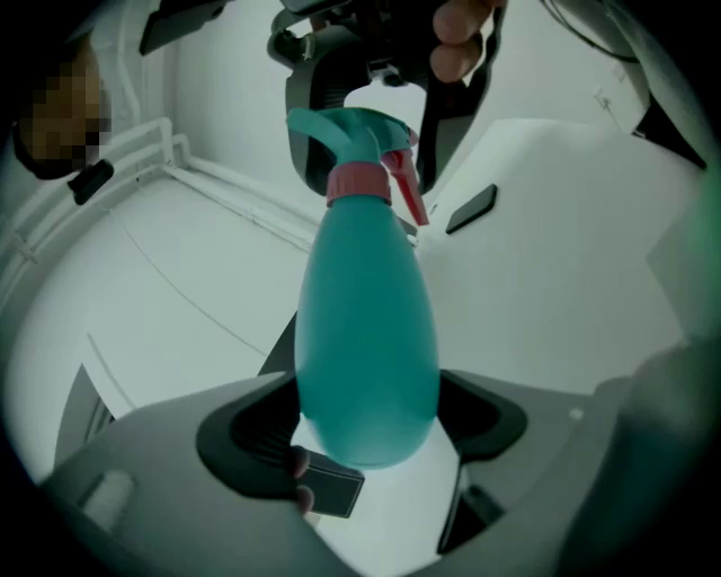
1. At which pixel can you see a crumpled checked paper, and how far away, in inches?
I can't find the crumpled checked paper in this picture.
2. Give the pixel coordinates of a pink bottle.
No pink bottle in view, so I can't say.
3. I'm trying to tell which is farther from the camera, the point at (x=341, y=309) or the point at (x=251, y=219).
From the camera's viewpoint, the farther of the point at (x=341, y=309) and the point at (x=251, y=219) is the point at (x=251, y=219).
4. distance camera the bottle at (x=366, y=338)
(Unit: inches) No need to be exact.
The bottle at (x=366, y=338) has a depth from the camera of 3 inches.
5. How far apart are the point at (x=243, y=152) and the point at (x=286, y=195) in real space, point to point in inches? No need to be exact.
The distance from the point at (x=243, y=152) to the point at (x=286, y=195) is 17 inches.
